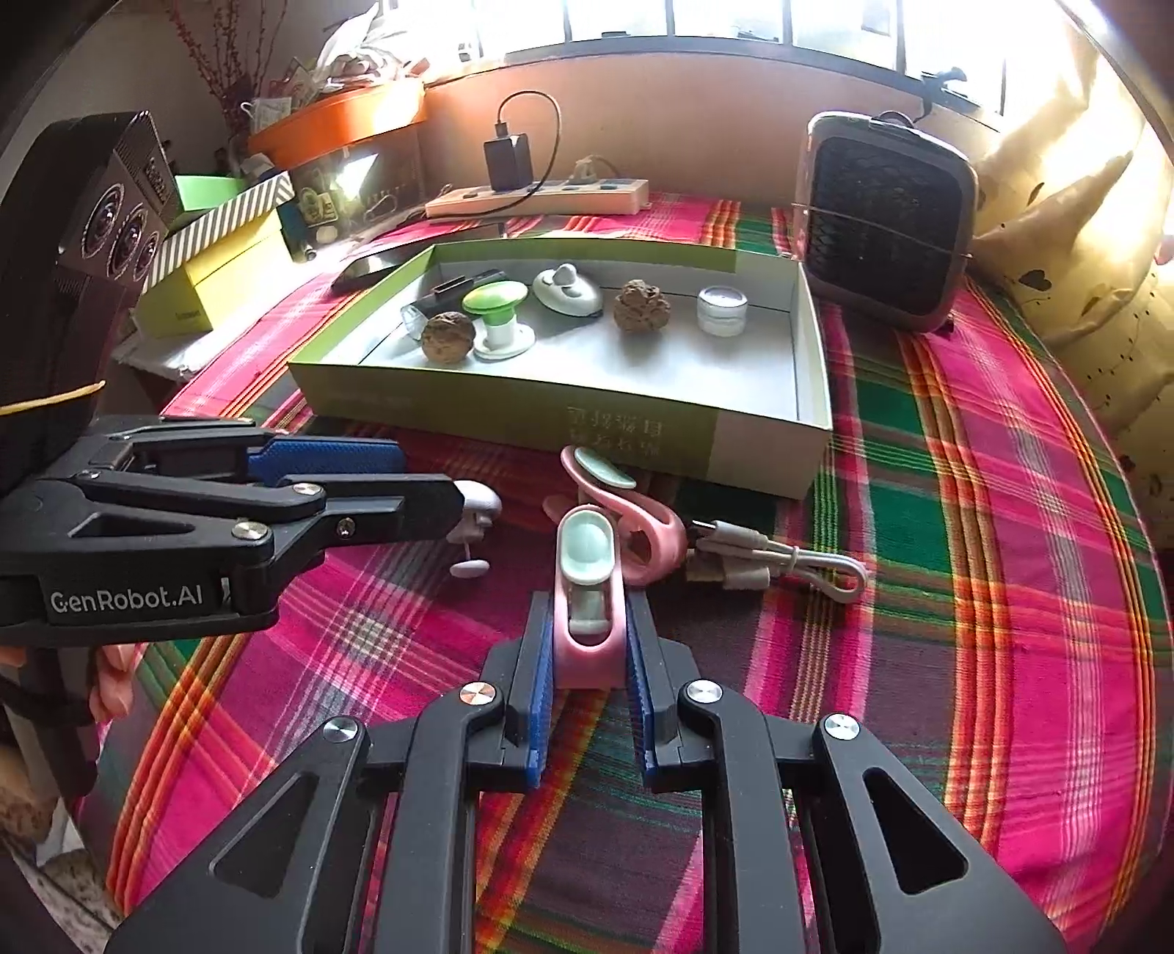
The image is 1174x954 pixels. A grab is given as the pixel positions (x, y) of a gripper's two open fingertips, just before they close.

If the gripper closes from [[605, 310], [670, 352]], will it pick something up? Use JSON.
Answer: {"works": true}

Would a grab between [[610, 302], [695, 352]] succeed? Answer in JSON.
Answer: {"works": true}

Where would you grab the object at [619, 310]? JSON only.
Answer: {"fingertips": [[594, 327], [688, 327]]}

